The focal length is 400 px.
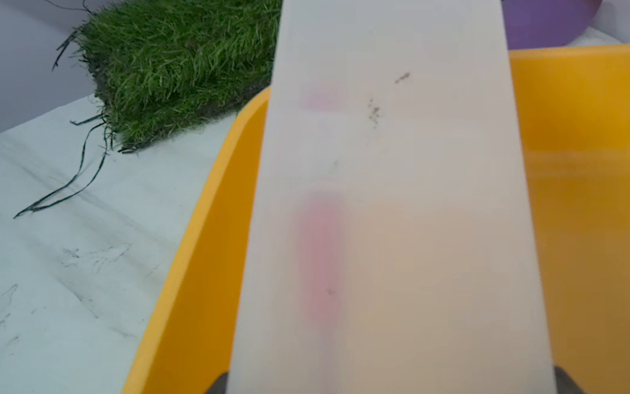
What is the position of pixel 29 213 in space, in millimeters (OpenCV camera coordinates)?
(-190, 8, 316)

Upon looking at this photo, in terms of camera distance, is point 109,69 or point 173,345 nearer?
point 173,345

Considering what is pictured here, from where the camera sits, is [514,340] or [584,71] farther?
[584,71]

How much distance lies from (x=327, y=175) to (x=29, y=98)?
1.257 ft

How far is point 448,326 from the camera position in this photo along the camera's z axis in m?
0.085

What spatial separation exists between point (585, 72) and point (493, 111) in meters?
0.157

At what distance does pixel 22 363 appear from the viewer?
0.246 metres

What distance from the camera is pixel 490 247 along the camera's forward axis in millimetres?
90

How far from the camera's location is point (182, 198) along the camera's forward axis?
0.293 meters

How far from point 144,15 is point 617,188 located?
1.094 feet

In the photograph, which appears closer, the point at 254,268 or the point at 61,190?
the point at 254,268

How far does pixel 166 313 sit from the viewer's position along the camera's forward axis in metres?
0.156

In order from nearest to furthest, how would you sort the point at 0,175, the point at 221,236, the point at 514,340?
the point at 514,340
the point at 221,236
the point at 0,175

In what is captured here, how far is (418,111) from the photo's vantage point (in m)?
0.109

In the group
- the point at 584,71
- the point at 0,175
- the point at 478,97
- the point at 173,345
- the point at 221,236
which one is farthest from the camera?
the point at 0,175

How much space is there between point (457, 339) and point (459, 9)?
0.311ft

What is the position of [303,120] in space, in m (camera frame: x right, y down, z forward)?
(-0.002, -0.020, 0.111)

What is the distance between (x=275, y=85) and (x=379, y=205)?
4.5cm

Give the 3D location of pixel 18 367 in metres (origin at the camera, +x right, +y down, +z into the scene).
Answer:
(-0.148, 0.080, 0.245)

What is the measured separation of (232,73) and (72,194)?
0.136 m

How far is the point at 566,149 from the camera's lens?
237 millimetres

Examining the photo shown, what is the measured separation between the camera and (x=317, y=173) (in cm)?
10.5

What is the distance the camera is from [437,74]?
4.46 inches
